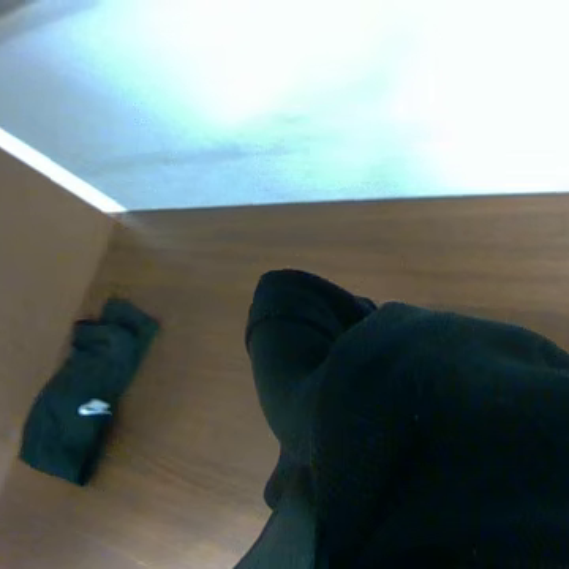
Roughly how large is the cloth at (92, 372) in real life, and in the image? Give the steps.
Real size ≈ 27.8 cm
Endpoints: (47, 472), (125, 301)
Apparent size = sqrt((125 - 47)^2 + (472 - 301)^2) = 188 px
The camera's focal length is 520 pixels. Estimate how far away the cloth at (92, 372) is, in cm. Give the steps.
Depth = focal length * real size / apparent size = 520 * 27.8 / 188 = 76.9 cm
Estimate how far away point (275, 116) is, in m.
0.588
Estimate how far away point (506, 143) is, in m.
0.534
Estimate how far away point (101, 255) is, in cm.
95.9
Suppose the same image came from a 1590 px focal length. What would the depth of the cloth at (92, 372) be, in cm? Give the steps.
Depth = focal length * real size / apparent size = 1590 * 27.8 / 188 = 235.1 cm
